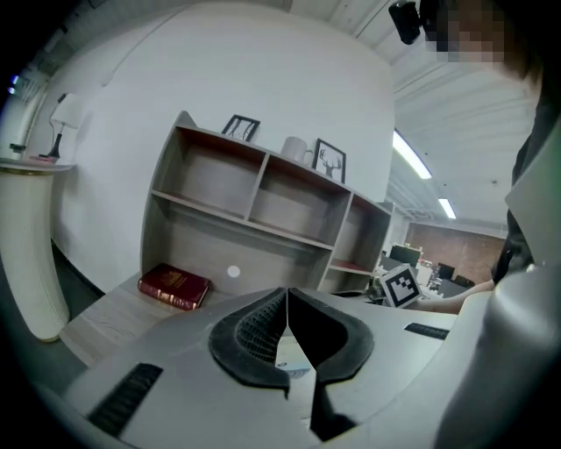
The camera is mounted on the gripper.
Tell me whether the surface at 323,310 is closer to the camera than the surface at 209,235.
yes

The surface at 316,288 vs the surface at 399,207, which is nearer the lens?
The surface at 316,288 is in front.

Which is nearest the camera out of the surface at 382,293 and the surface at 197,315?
The surface at 197,315, I think.

